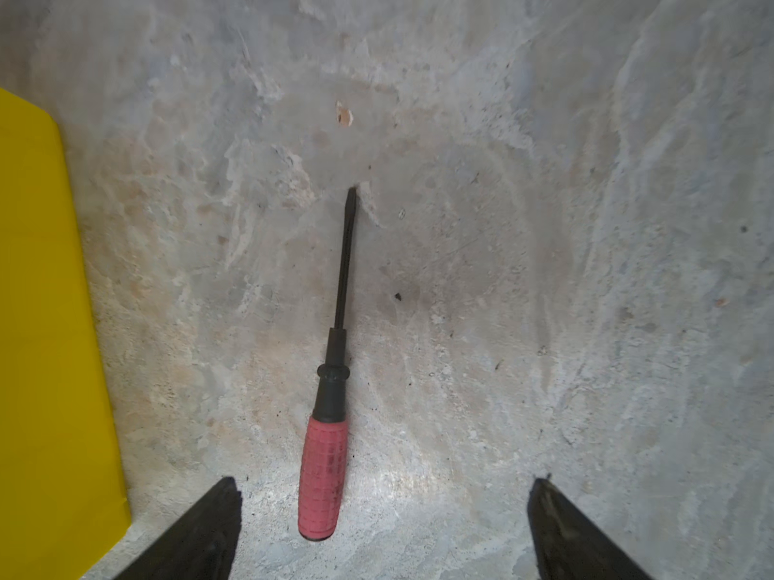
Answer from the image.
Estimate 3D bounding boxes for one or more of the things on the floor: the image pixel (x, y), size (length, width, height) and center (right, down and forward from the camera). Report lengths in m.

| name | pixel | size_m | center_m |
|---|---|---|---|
| red black screwdriver | [324, 456] | [0.157, 0.021, 0.020] | [-0.027, 0.033, 0.159] |

